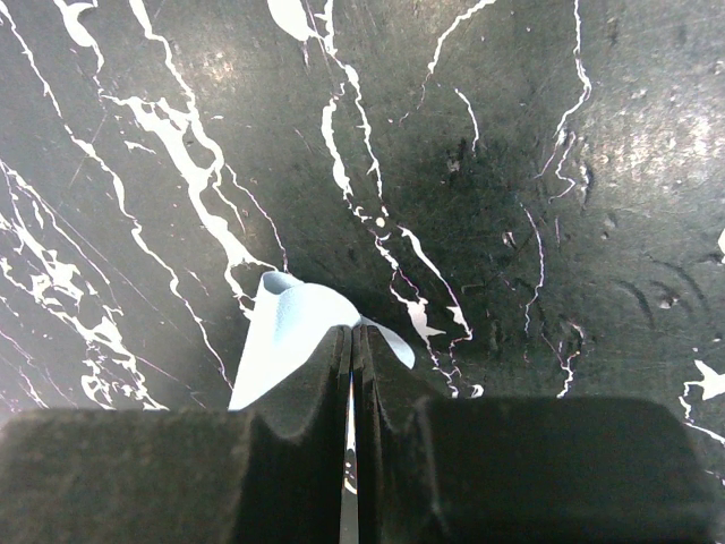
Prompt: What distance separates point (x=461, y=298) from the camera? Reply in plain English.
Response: Close to 139 mm.

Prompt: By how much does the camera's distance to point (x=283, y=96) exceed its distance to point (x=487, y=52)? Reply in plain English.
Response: Point (x=283, y=96) is farther by 21 mm.

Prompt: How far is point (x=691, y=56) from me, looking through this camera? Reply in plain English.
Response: 91 mm or so.

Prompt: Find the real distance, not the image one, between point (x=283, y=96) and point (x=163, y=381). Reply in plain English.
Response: Straight line: 157 mm.

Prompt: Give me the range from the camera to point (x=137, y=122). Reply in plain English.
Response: I'd say 143 mm.

